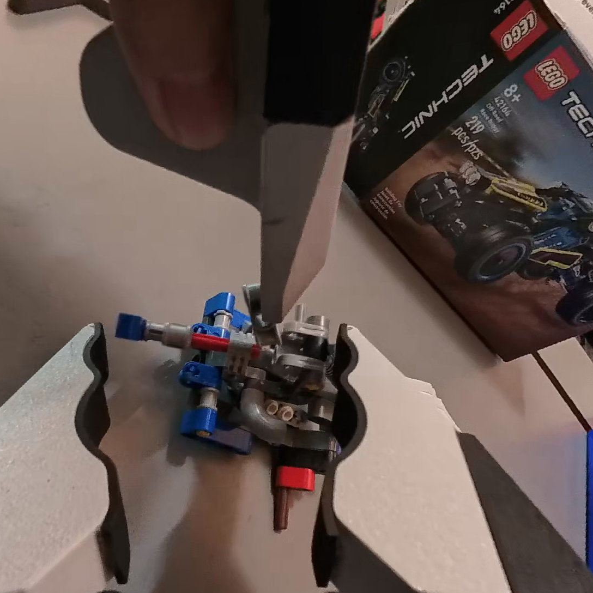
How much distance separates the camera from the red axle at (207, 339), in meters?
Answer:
0.141
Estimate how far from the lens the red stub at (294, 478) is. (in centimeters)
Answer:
16.6
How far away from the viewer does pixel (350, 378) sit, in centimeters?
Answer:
10.6
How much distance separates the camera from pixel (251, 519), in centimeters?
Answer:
15.6
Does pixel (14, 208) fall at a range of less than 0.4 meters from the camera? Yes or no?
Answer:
Yes
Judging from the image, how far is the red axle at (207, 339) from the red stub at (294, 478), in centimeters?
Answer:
6.9
